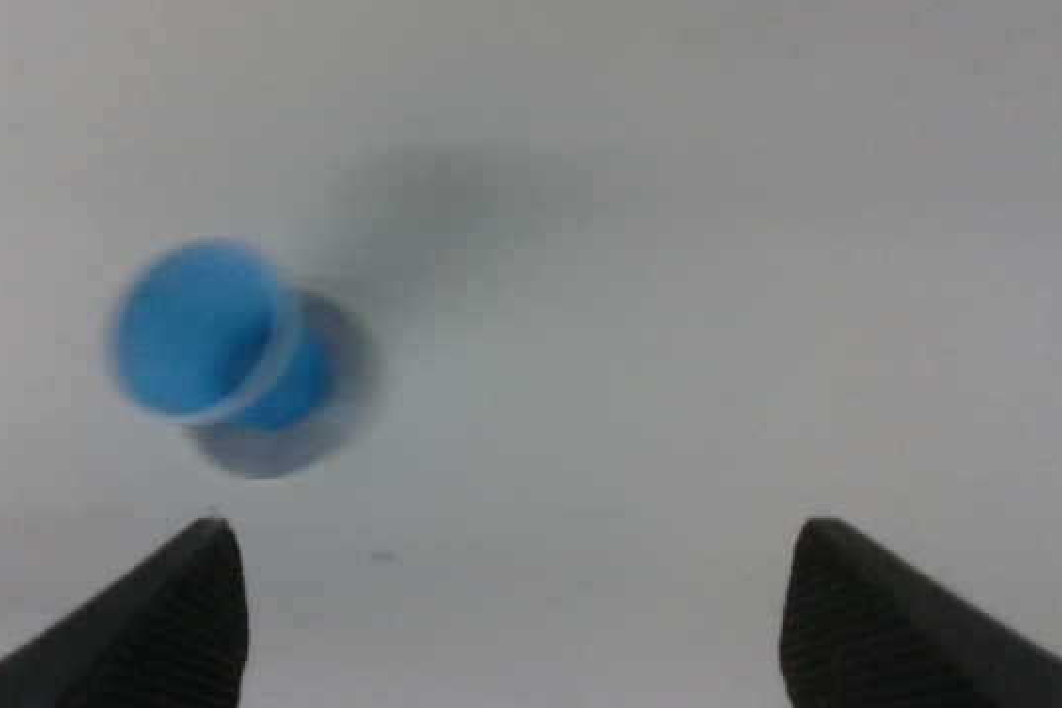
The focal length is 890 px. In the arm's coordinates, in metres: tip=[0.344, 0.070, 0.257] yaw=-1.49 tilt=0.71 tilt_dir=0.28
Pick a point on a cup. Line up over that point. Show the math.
Cup: at (202, 349)
Going straight down, the gripper lands at: (591, 651)
Error right in the picture ~ -0.150 m
Error up in the picture ~ 0.116 m
Picture right, in the arm's axes = (cos(yaw), sin(yaw)) = (cos(-1.49), sin(-1.49)) = (0.081, -0.997)
Picture up, in the arm's axes = (-sin(yaw), cos(yaw)) = (0.997, 0.081)
Move = error right * picture right + error up * picture up = -0.150 * (0.081, -0.997) + 0.116 * (0.997, 0.081) = (0.104, 0.159) m
Target = tip + move = (0.344, 0.070) + (0.104, 0.159) = (0.448, 0.229) m
Distance to move = sqrt(0.104**2 + 0.159**2) = 0.190 m
Lined up before moving (within 0.02 m)? 0.190 >= 0.02, so no
